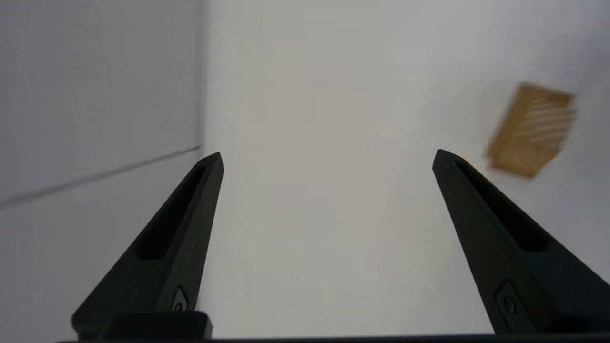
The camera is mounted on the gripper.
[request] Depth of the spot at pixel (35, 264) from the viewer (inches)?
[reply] Maybe 13.3 in.
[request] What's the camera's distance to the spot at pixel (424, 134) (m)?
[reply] Depth: 0.288 m.
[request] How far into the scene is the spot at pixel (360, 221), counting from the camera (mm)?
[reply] 354 mm, roughly.
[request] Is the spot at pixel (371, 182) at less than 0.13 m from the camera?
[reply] Nope.
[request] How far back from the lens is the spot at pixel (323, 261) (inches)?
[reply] 15.9 in.
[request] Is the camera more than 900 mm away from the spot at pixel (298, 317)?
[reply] Nope.
